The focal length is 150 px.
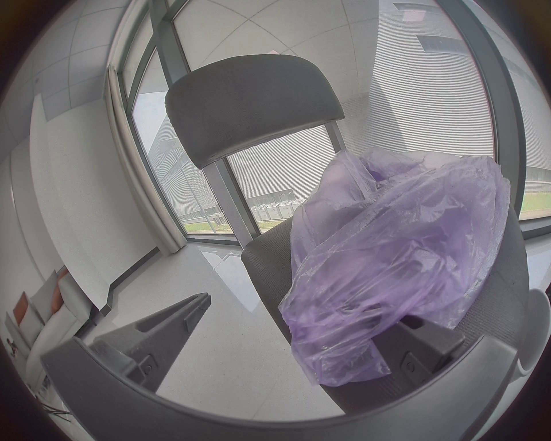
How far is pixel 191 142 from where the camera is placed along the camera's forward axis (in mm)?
205

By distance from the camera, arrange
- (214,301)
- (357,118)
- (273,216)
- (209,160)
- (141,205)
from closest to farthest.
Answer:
(209,160)
(357,118)
(214,301)
(273,216)
(141,205)

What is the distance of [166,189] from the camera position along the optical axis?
1.661m

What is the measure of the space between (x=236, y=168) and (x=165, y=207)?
4.531ft

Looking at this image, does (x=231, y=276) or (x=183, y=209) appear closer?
(x=231, y=276)

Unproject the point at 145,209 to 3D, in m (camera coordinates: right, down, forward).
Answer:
(-1.548, -0.143, 1.419)

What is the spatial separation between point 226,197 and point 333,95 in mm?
376

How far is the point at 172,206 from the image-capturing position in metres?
1.820

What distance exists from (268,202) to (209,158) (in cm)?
69.0

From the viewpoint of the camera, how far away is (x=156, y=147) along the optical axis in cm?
131.6

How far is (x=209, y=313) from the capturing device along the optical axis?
0.680m

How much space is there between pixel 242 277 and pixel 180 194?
4.164 ft

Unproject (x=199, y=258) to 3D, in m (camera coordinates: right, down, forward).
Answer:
(-0.725, 0.361, 1.307)

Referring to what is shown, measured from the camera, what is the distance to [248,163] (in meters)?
0.836

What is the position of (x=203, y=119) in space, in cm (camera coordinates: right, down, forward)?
(-11.9, -16.9, 20.2)

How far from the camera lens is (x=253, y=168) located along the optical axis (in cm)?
84.1

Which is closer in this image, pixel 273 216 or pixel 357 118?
pixel 357 118

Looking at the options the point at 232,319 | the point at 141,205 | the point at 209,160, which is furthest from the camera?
the point at 141,205

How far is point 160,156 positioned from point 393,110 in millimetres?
2022

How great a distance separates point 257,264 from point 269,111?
280 millimetres

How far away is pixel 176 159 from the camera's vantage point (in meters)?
1.230

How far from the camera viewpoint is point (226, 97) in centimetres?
20.9

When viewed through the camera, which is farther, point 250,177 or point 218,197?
point 250,177
